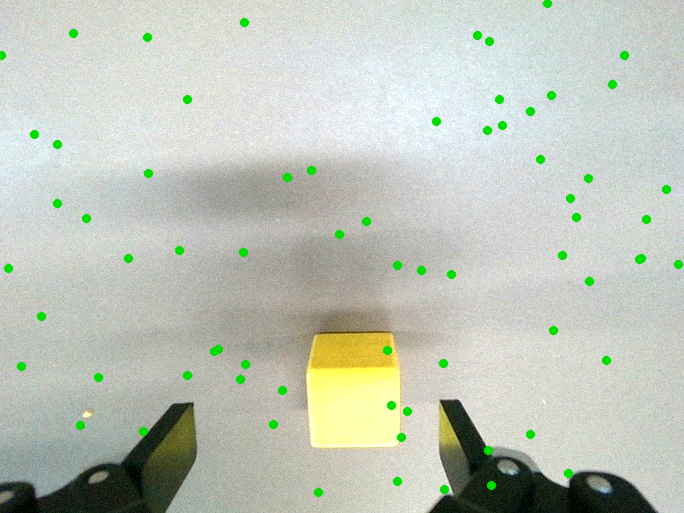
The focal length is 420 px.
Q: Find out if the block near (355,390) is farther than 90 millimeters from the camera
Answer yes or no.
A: Yes.
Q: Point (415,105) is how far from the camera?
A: It's 231 millimeters away.
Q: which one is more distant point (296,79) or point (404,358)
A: Farther: point (404,358)
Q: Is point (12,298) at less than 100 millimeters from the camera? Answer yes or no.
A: No.
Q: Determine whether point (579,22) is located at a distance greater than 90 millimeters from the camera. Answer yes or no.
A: Yes.
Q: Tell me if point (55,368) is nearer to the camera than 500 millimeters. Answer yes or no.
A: Yes.
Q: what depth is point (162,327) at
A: That's 269 millimeters.
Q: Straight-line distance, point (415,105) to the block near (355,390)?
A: About 161 millimeters apart.
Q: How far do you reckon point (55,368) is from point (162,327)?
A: Best guess: 84 millimeters.
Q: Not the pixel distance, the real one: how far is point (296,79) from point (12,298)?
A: About 231 millimeters, straight-line.
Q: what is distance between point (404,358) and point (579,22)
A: 216 millimeters
